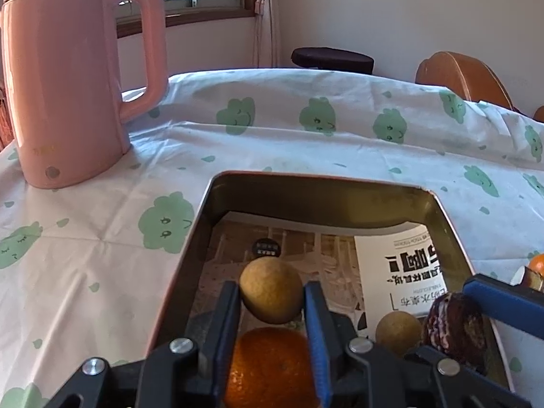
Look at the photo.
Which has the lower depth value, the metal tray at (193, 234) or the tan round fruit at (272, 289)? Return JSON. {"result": "tan round fruit"}
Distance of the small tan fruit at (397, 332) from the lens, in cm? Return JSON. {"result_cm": 12.5}
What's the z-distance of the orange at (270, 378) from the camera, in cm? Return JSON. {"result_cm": 9.7}
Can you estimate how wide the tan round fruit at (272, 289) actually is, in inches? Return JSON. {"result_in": 1.0}
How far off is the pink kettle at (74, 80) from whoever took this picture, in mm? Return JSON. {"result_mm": 207}
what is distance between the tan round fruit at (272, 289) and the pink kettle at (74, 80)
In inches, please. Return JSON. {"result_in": 10.2}
